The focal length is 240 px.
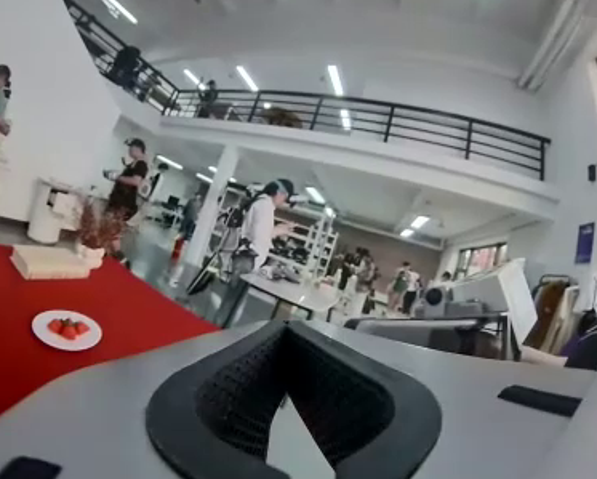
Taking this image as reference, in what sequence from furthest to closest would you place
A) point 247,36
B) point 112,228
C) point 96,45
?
1. point 247,36
2. point 96,45
3. point 112,228

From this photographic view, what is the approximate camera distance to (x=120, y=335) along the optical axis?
497 mm

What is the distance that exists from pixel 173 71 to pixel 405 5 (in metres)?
5.47

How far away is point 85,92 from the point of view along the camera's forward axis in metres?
2.09

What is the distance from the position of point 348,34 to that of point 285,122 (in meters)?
2.10

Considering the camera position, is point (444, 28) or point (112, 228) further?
point (444, 28)

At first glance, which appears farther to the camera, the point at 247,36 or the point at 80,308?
the point at 247,36

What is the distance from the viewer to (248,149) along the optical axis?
12.769 feet

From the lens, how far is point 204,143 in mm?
4215

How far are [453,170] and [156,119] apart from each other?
19.132 feet

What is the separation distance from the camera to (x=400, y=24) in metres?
3.16

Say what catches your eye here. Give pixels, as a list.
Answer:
- plate [66, 329]

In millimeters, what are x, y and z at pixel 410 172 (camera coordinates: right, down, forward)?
(1594, -911, 3191)

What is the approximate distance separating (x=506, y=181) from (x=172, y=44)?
24.218 ft

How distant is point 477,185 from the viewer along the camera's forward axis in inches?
115.71

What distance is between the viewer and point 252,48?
411.0 cm

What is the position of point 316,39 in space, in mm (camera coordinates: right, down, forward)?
(405, -3818, 3723)

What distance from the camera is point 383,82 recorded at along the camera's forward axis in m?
3.73
